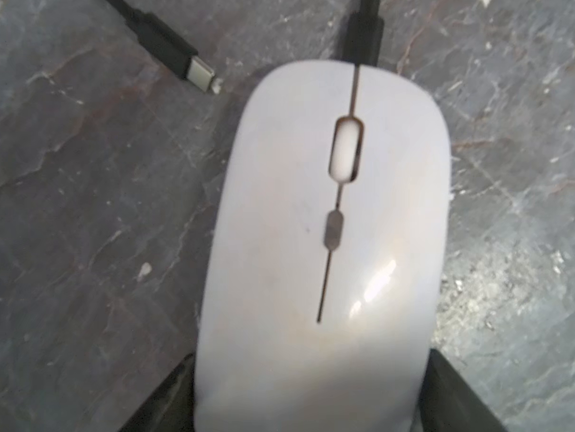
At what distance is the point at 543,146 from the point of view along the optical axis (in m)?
0.09

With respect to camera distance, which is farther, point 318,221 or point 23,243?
point 23,243

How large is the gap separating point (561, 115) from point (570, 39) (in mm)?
22

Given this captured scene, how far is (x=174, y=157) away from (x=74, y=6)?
0.05 m

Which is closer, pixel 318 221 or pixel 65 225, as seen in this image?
pixel 318 221

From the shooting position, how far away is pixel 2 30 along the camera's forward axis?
101 mm

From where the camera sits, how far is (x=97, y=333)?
103 mm

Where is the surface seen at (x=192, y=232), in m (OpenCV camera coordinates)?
(-0.028, 0.004, 0.100)

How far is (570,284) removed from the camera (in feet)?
0.30

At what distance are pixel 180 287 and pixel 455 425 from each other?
80 mm

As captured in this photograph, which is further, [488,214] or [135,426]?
[488,214]

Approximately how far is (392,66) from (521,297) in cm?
7.7

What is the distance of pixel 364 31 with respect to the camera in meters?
0.09

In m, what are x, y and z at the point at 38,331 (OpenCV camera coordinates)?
(-0.076, 0.032, 0.105)

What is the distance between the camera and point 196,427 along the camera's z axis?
87 mm

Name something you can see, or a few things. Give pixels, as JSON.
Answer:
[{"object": "thin black charging cable", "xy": [362, 34]}]

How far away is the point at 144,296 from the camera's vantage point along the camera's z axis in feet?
0.33

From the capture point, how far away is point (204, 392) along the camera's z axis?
85mm
